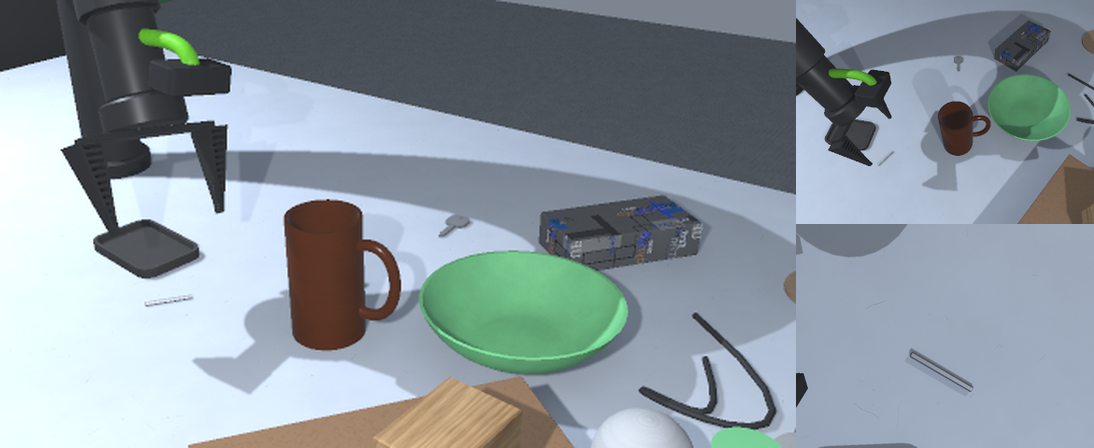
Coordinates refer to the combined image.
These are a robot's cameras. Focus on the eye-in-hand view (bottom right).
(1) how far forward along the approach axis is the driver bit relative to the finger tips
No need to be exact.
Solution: 7 cm
